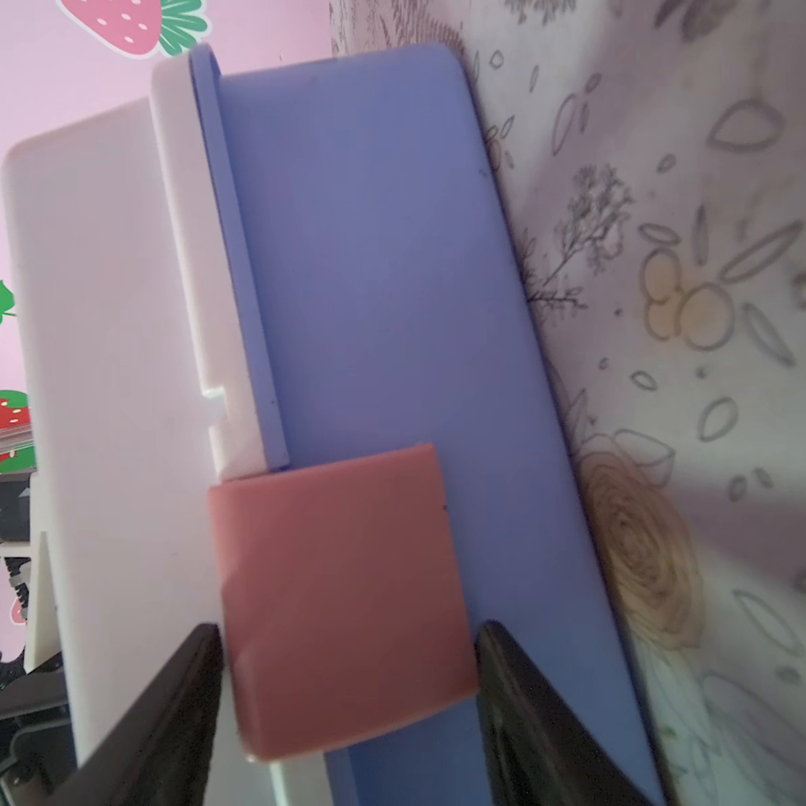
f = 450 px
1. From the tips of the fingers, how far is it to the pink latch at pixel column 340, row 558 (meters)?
0.021 m
